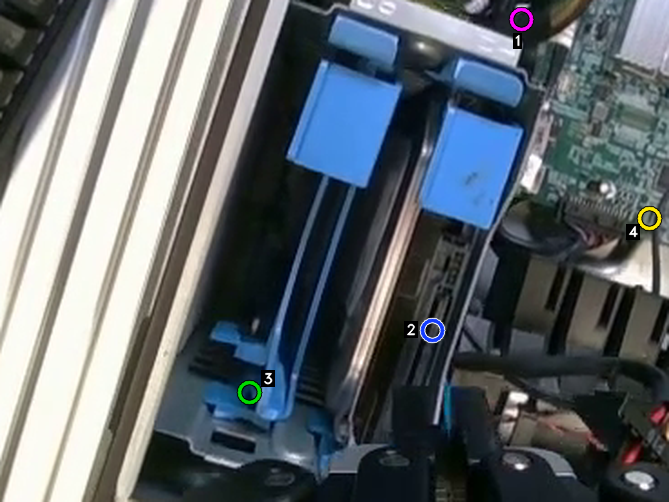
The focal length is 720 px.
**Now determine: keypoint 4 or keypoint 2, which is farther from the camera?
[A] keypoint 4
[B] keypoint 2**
[A]

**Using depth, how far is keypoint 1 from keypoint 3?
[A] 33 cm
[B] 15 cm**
[B]

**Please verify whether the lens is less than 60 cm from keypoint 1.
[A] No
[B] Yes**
[B]

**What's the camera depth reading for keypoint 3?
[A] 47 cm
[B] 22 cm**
[B]

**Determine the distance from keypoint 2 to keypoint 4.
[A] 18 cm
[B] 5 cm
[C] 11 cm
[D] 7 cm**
[A]

